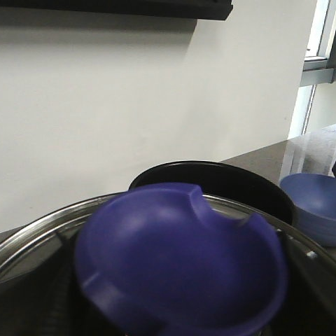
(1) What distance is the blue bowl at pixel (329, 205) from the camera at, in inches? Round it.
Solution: 23 inches.
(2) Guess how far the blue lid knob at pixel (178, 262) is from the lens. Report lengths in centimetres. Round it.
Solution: The blue lid knob at pixel (178, 262) sits about 11 centimetres away.
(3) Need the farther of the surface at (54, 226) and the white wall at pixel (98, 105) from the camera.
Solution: The more distant is the white wall at pixel (98, 105).
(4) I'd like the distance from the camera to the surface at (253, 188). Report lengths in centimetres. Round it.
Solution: Depth: 43 centimetres.
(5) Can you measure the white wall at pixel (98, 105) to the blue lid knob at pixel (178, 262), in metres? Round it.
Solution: Estimated: 0.44 metres.
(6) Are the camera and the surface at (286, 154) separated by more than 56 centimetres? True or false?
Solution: True
